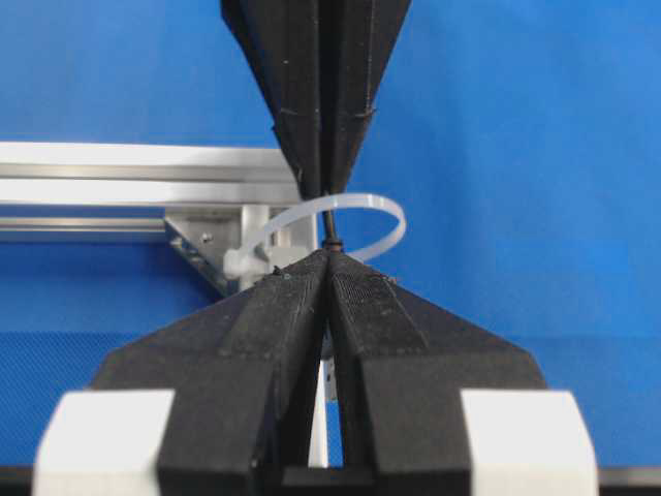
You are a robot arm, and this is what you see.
The spot at <246, 404> vs the corner bracket at <197, 244>: is the first one nearer the camera? -> Yes
Can you tell if the spot at <371, 327> is closer to the camera than the spot at <220, 189>? -> Yes
I need to know which of the spot at <124, 379> and the spot at <45, 30> is farther from the camera. -> spot at <45, 30>
